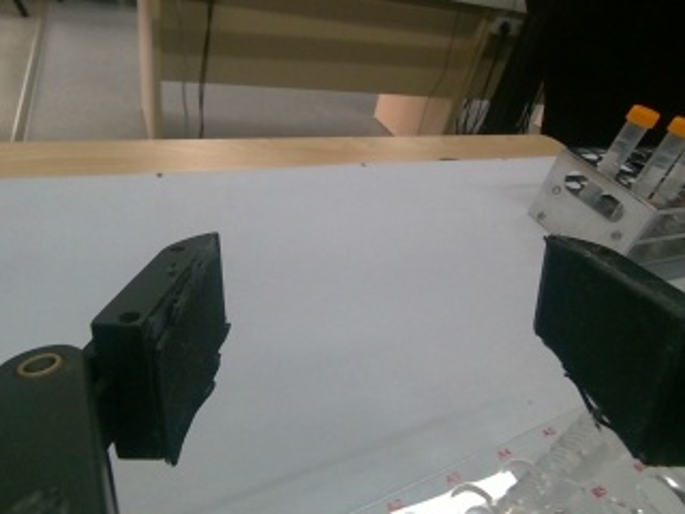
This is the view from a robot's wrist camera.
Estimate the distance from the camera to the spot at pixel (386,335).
about 302 mm
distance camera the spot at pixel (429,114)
about 1892 mm
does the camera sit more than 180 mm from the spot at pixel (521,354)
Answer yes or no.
yes
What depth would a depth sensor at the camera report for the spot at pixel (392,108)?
about 2358 mm
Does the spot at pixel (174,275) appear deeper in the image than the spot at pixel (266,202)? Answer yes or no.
no
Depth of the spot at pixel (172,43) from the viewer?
about 1375 mm
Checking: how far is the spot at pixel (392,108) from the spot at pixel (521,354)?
about 2205 mm
